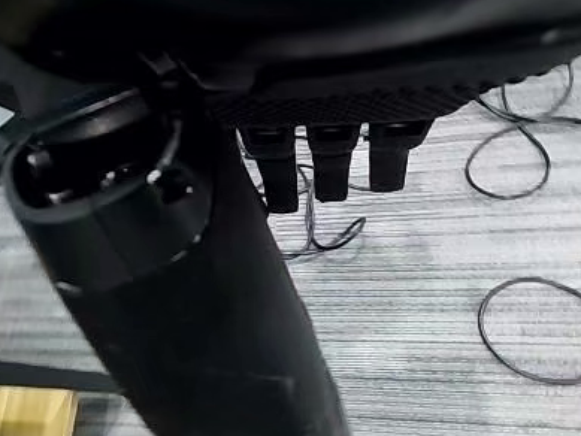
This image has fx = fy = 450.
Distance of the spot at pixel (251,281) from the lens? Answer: Approximately 0.072 m.
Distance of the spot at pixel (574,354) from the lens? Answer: Approximately 0.615 m.
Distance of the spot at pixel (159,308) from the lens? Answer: Approximately 0.064 m.
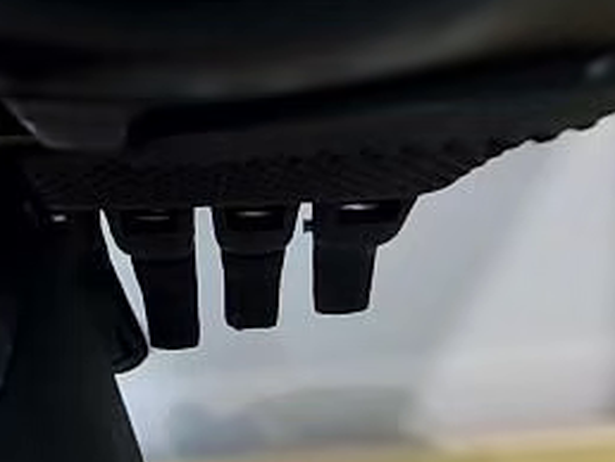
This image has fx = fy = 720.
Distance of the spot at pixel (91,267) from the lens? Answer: Approximately 0.077 m.
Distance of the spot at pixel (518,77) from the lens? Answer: Approximately 0.059 m.
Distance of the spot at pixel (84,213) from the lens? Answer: Approximately 0.072 m.
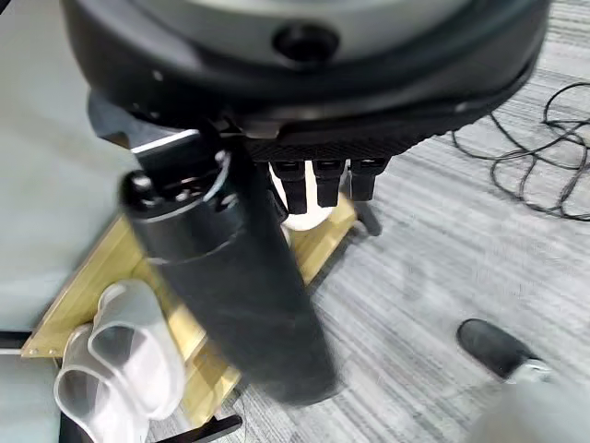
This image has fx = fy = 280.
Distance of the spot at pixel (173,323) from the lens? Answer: Approximately 0.432 m.
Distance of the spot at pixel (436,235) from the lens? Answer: Approximately 0.635 m.
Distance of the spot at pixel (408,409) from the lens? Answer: Approximately 0.561 m.
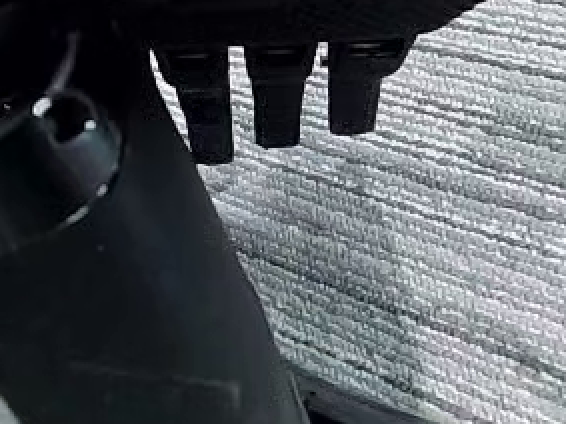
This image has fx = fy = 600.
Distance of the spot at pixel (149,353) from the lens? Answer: Approximately 0.072 m.
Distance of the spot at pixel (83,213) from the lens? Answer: Approximately 0.060 m.
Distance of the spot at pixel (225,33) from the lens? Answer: Approximately 0.068 m.
